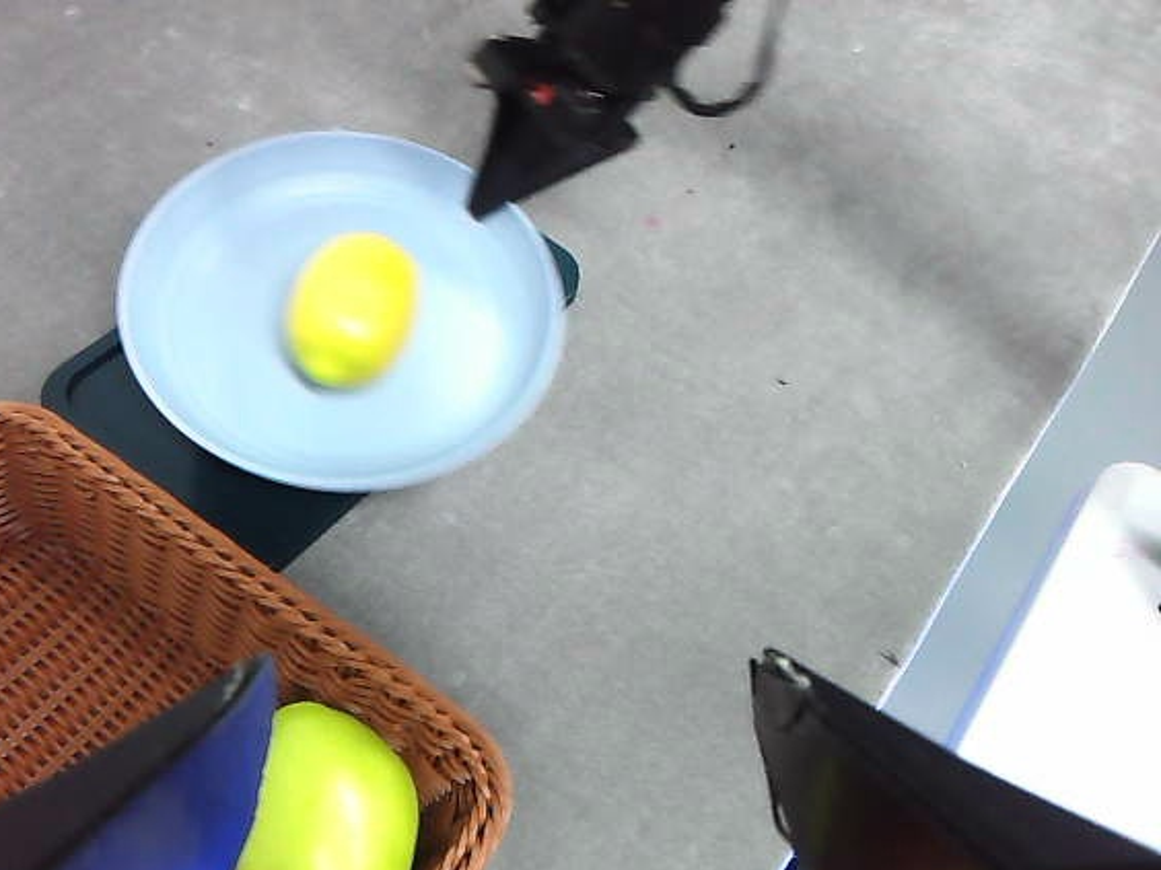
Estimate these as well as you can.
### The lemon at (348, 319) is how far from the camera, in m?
approx. 0.456m

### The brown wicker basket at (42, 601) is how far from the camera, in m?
approx. 0.420m

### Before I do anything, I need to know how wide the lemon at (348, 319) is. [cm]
approx. 6.1cm

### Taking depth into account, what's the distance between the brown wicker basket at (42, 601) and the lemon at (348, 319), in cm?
approx. 19.0cm

